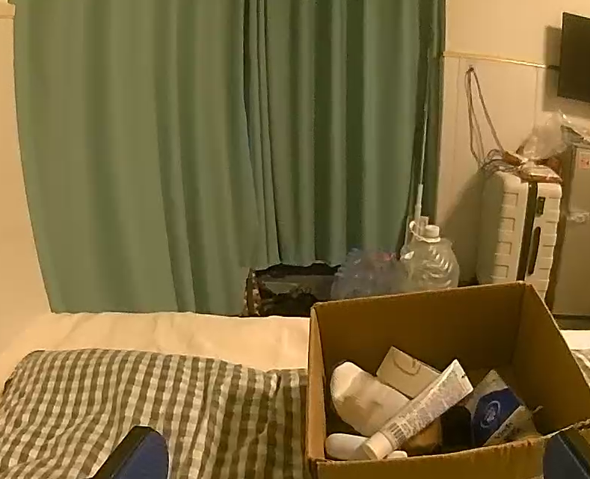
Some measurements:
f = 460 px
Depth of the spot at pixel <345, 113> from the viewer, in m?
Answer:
The depth is 2.257 metres.
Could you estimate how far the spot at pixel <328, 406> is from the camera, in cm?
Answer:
About 42.5 centimetres.
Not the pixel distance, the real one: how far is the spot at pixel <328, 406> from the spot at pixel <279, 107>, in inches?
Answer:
Roughly 80.1 inches.
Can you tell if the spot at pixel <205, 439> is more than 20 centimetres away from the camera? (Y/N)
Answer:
Y.
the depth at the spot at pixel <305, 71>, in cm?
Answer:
Its depth is about 220.3 centimetres.
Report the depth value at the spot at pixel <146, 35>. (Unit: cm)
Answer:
Around 120.4 centimetres.
